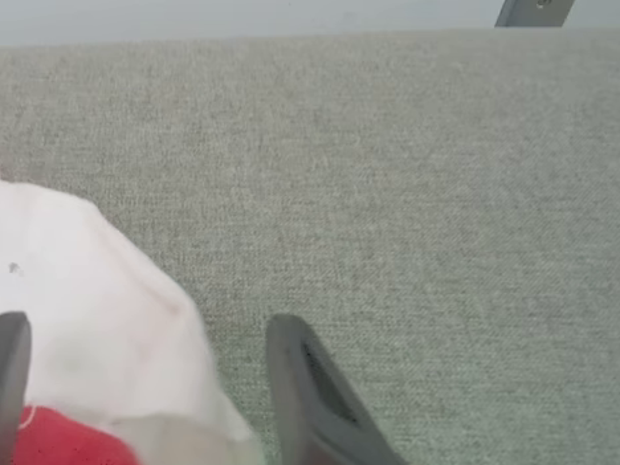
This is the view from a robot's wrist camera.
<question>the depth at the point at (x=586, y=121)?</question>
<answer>Estimated at 247 mm.</answer>
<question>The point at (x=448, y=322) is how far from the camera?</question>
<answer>Roughly 180 mm.</answer>
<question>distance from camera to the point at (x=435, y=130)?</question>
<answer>Estimated at 231 mm.</answer>
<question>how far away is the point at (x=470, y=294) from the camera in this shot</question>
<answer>Approximately 187 mm.</answer>
